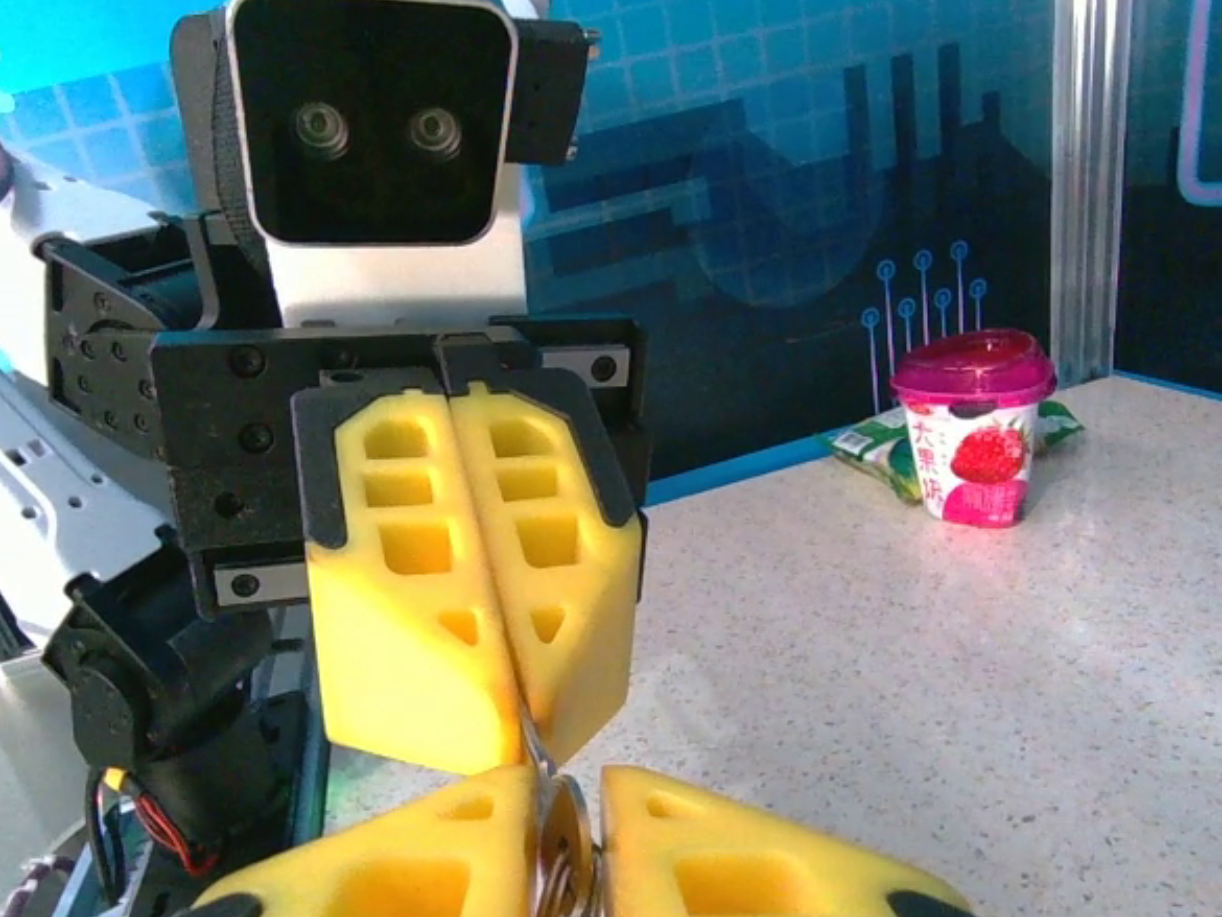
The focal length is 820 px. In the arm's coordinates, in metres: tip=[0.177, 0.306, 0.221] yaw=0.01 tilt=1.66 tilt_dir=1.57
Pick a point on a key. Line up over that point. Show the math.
Key: pixel (558, 861)
Going straight down, the gripper lands at: (568, 807)
Error right in the picture ≈ -0.001 m
Error up in the picture ≈ -0.006 m
Picture right, in the arm's axes = (cos(yaw), sin(yaw)) = (cos(0.01), sin(0.01)) = (1.000, 0.010)
Picture up, in the arm's axes = (-sin(yaw), cos(yaw)) = (-0.010, 1.000)
Move = error right × picture right + error up × picture up = -0.001 × (1.000, 0.010) + (-0.006) × (-0.010, 1.000) = (-0.001, -0.006) m
Target = tip + move = (0.177, 0.306) + (-0.001, -0.006) = (0.176, 0.300) m
Distance to move = √((-0.001)² + (-0.006)²) = 0.006 m
Lined up to begin with (within 0.02 m)? 0.006 < 0.02, so yes
